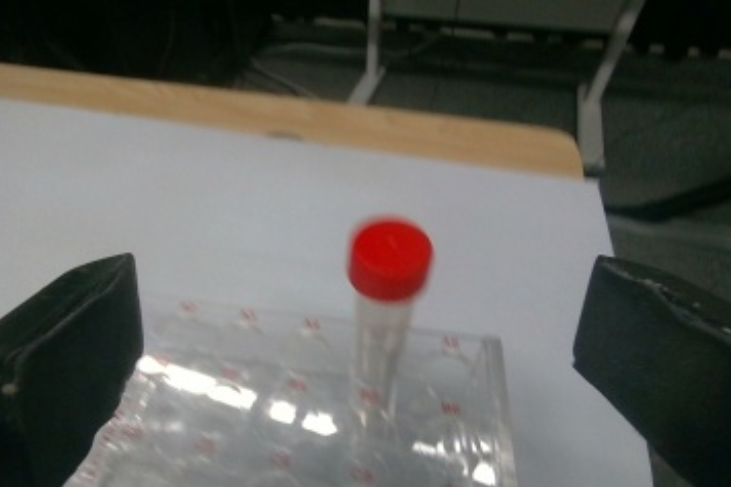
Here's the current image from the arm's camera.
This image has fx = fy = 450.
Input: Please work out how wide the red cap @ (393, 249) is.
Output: 0.019 m.
